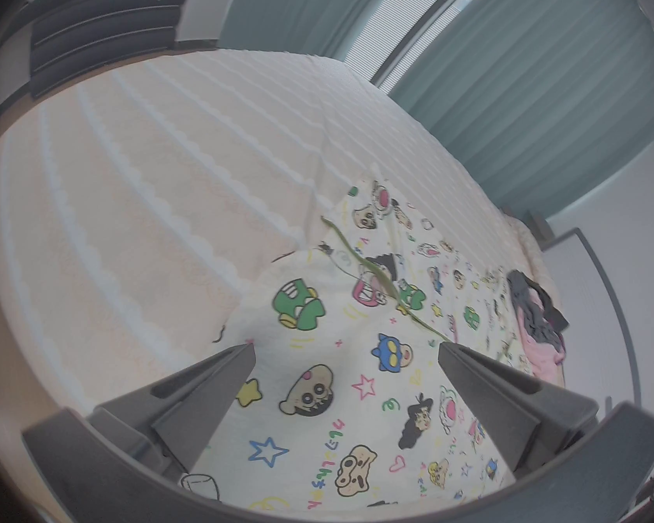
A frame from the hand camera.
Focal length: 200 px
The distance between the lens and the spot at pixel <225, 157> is 213 mm.
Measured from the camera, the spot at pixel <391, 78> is 1029 mm away.
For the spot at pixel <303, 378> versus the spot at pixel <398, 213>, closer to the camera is the spot at pixel <303, 378>.
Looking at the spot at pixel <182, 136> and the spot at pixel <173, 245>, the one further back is the spot at pixel <182, 136>.
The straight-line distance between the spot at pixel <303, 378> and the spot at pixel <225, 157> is 250 mm.
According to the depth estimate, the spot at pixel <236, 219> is 189 mm from the camera.
